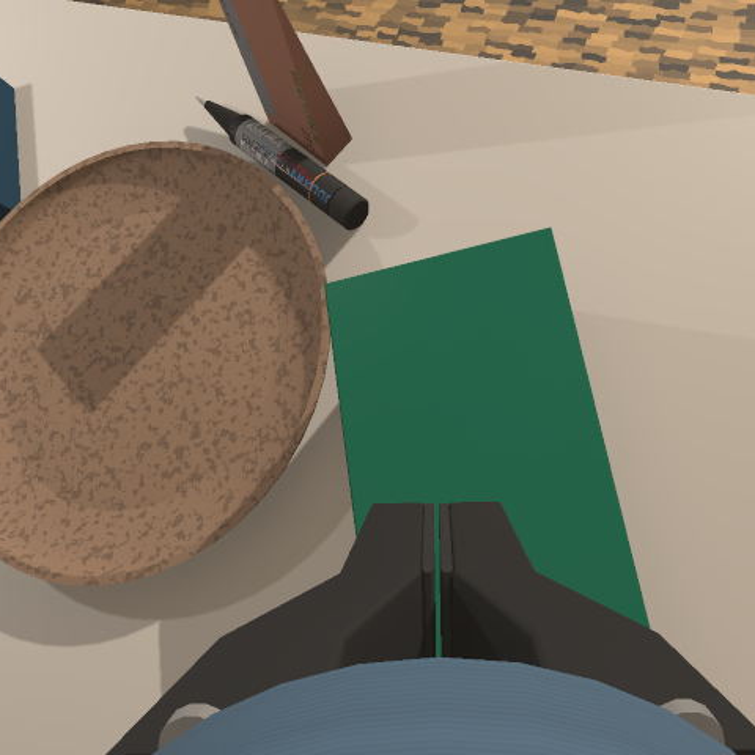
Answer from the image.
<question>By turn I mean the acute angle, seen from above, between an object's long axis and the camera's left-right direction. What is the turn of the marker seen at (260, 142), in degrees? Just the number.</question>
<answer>42</answer>
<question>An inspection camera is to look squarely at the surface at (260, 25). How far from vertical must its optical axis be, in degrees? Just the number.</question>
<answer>78</answer>
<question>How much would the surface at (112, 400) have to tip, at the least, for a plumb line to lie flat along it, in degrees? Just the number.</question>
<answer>90</answer>
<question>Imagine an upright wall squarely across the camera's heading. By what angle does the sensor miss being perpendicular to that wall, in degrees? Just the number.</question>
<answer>22</answer>
